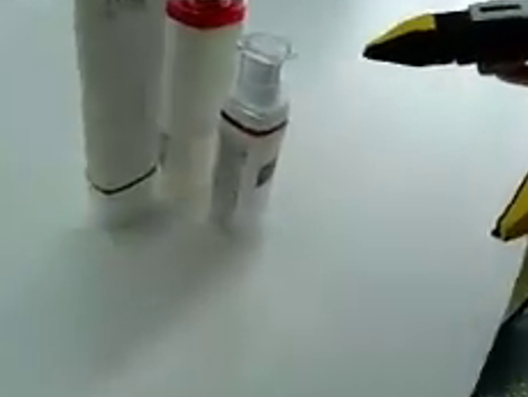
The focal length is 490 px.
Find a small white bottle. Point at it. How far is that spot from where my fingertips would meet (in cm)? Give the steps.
Where the fingertips would meet: pixel (202, 388), depth ≈ 12.4 cm
Small white bottle: pixel (255, 113), depth ≈ 23.6 cm
Ahead = object depth − fingertip depth = 23.6 − 12.4 = 11.2 cm
Right of the fingertips ≈ 2.4 cm
Down from the fingertips ≈ -9.4 cm
Distance = √(ahead² + right² + down²) = √(11.2² + 2.4² + (-9.4)²) = 14.8 cm
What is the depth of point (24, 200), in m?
0.30
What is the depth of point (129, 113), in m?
0.24
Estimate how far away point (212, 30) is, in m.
0.24
